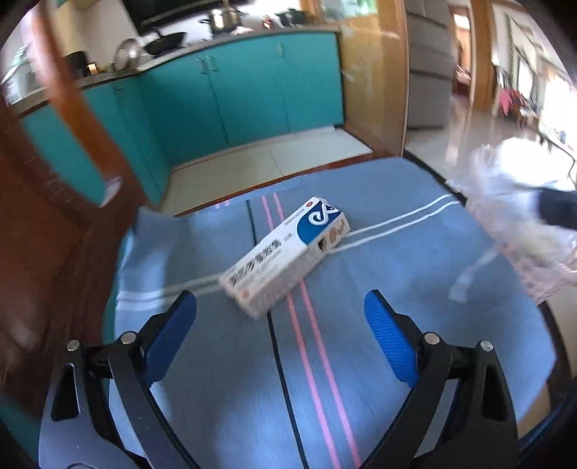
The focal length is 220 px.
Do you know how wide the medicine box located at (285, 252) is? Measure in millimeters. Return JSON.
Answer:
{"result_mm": 57}
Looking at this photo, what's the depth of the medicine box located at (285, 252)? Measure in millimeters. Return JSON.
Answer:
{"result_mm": 212}
